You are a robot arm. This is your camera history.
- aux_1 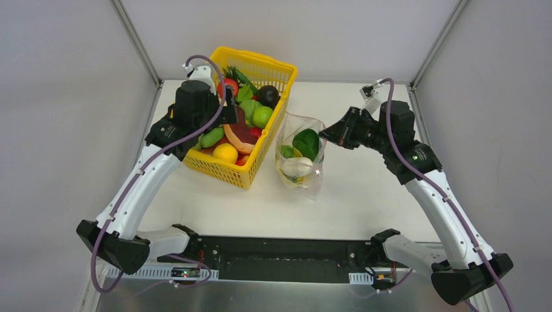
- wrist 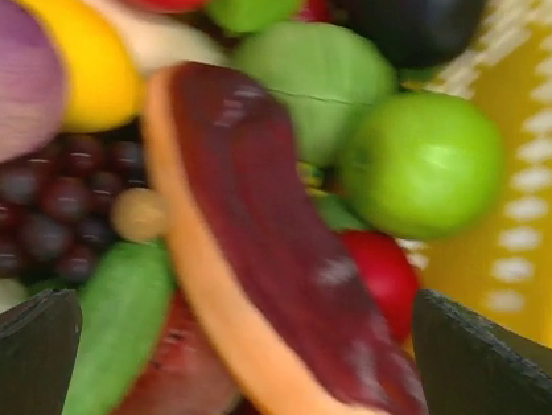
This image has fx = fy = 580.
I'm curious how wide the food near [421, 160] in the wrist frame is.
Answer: 0.085 meters
